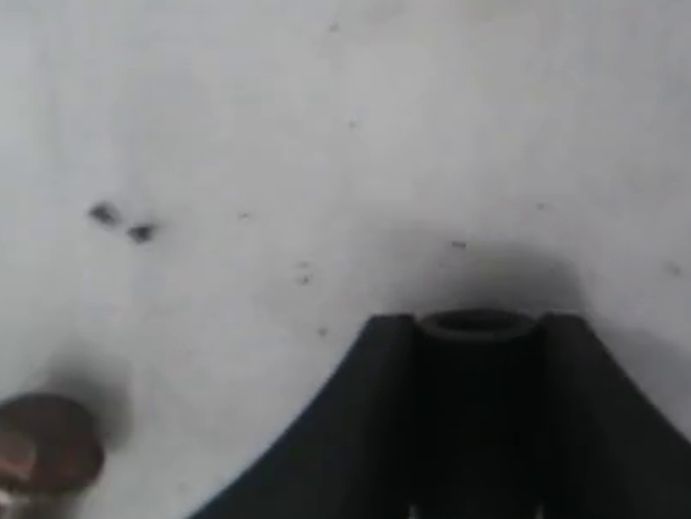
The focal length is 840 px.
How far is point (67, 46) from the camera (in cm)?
13.1
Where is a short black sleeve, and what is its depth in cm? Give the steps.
Pixel: (475, 443)
Endpoints: (419, 449), (535, 451)
Span in pixels = √((535 − 419)² + (451 − 449)²) = 116 px
True span ≈ 1.5 cm
Distance from the camera = focal length × true span / span in pixels = 840 × 1.5 / 116 = 10.9 cm
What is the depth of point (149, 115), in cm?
12.9
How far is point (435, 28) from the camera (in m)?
0.12
